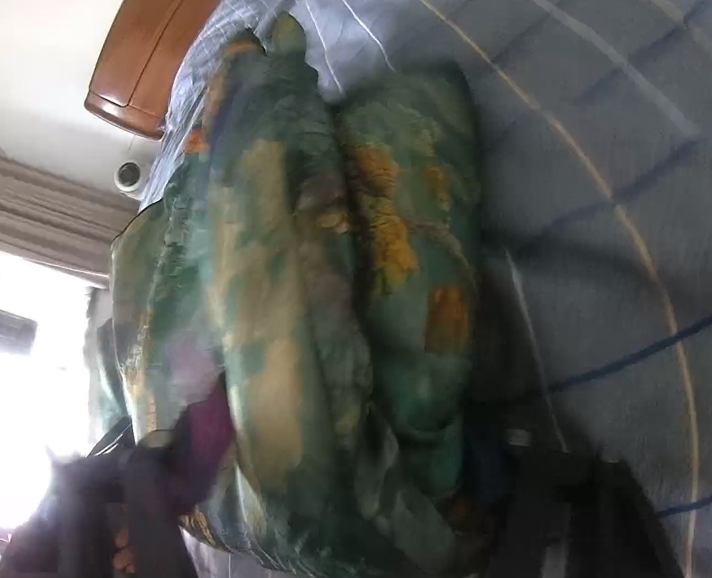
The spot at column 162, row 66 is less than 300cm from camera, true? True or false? true
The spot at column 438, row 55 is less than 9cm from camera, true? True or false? false
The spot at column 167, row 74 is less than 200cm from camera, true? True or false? true
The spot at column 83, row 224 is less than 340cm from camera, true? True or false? true
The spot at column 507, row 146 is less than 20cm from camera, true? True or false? true
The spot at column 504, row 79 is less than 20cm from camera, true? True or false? true
